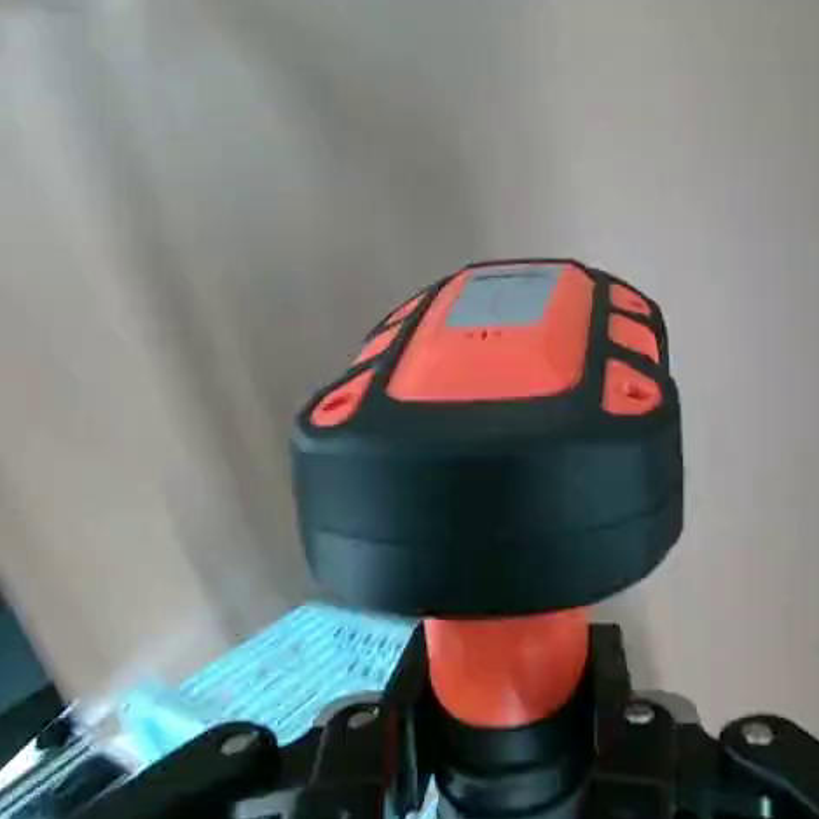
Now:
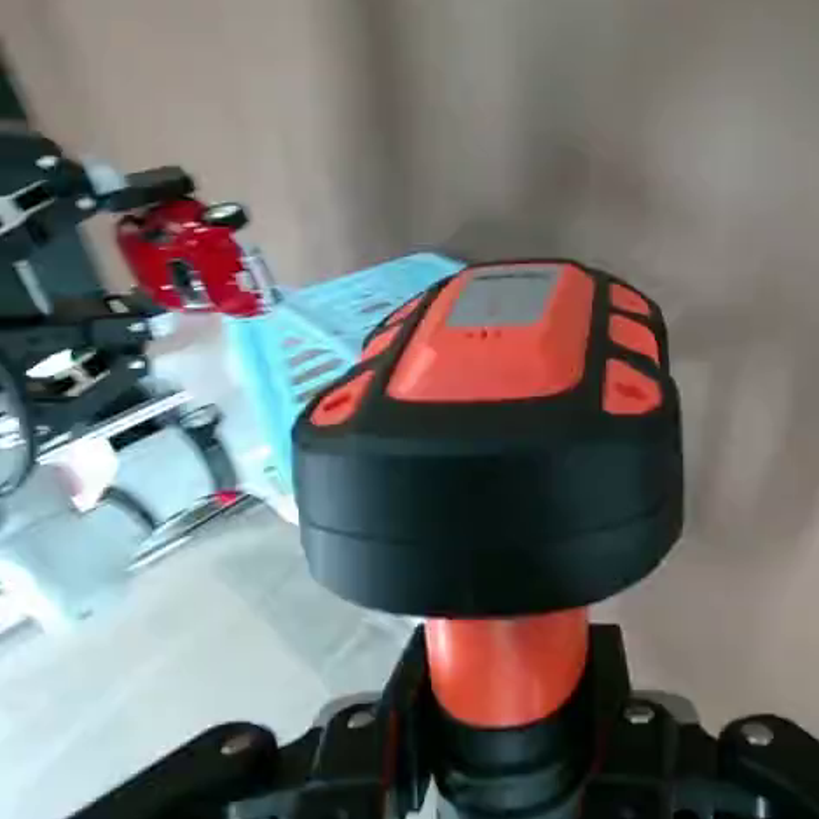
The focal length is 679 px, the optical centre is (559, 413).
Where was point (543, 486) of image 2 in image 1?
moved
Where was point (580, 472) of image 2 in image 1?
moved
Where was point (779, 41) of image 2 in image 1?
hidden
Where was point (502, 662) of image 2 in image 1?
moved
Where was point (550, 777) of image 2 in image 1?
moved
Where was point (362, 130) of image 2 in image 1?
[249, 501]
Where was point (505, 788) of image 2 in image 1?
moved
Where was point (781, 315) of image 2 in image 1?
hidden
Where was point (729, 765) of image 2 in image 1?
on the gripper
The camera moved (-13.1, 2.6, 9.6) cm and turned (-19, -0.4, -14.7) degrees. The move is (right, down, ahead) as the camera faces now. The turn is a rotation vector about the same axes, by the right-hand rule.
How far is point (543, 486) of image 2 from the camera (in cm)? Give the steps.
In image 1: it moved, so can't triangulate
Depth ≈ 10.1 cm
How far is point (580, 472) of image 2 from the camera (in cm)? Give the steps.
In image 1: it moved, so can't triangulate
Depth ≈ 10.1 cm
